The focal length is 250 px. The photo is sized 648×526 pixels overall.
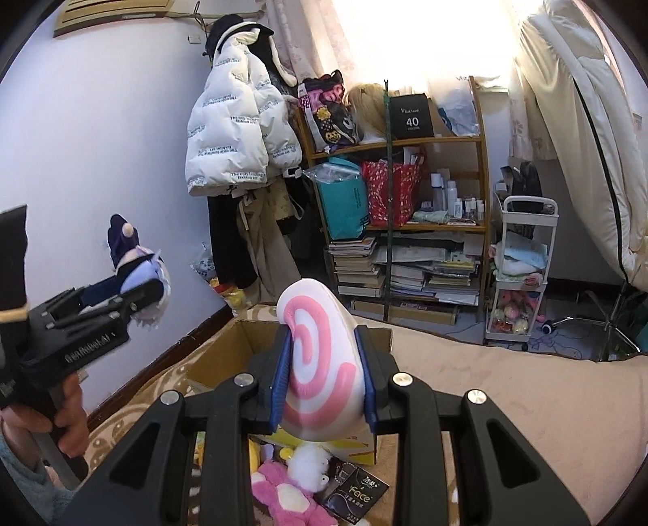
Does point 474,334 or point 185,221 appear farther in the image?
point 185,221

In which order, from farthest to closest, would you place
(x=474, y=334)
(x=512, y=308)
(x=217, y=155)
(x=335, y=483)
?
(x=474, y=334) > (x=512, y=308) > (x=217, y=155) > (x=335, y=483)

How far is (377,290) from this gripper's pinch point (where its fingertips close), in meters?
0.99

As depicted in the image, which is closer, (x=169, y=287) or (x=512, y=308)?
(x=169, y=287)

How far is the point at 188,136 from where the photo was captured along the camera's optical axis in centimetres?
71.8

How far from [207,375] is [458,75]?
3.427 ft

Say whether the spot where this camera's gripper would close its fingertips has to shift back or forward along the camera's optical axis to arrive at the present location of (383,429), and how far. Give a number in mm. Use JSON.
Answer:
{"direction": "back", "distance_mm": 65}

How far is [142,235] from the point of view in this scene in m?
0.94

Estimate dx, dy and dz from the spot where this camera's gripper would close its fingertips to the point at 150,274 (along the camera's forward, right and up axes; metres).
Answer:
(0.038, -0.140, 0.032)

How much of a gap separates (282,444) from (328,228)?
0.88m

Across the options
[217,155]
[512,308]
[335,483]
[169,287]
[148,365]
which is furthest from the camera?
[148,365]

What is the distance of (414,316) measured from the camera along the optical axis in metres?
1.06

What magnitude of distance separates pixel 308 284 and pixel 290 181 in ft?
3.53

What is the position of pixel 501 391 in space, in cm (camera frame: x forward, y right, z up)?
(26.3, 26.1, -17.9)

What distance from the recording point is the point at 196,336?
120.7 centimetres

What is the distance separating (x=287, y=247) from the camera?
1110 millimetres

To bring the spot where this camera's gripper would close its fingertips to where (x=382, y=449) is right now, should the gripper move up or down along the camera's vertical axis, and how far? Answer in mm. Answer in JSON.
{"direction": "down", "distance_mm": 190}

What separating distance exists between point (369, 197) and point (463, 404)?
36.59 inches

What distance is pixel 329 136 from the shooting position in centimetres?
87.5

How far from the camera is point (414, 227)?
2.915ft

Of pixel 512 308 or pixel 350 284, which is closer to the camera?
pixel 512 308

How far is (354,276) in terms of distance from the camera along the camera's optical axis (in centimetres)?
111.1

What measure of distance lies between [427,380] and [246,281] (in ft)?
3.11

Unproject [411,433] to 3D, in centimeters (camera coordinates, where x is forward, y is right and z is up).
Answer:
(5.1, 2.3, -4.3)

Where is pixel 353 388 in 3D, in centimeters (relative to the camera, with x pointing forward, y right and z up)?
(8.2, 1.1, -4.3)

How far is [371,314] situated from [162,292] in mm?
1073

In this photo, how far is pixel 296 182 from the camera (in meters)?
1.14
